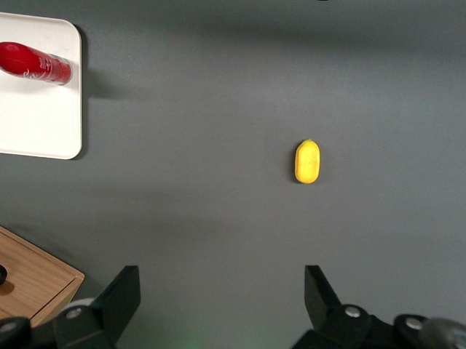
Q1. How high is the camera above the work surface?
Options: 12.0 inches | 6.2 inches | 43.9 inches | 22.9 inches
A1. 22.9 inches

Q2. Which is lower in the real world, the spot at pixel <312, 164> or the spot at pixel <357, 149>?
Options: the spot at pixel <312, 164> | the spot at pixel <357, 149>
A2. the spot at pixel <357, 149>

